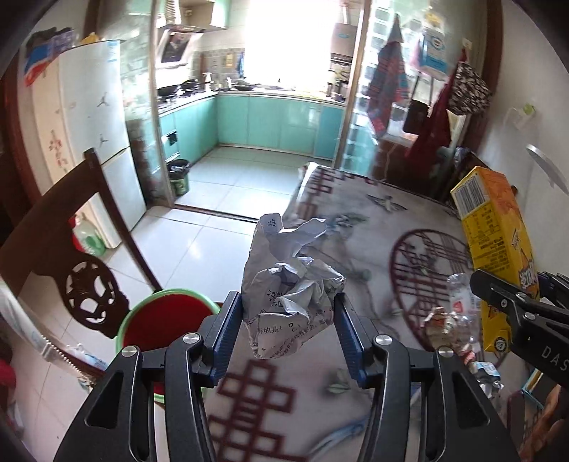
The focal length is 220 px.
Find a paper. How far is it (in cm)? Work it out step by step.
Position in the image: (289, 292)
Opposite edges: (242, 282), (336, 294)
Span in the image = sqrt((336 - 242)**2 + (294 - 282)**2) = 95 px
True span ~ 5.0 cm
Distance = focal length * true span / span in the image = 220 * 5.0 / 95 = 11.6 cm
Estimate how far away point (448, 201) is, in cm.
97.1
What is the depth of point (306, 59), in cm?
210.0
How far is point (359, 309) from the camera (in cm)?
35.0
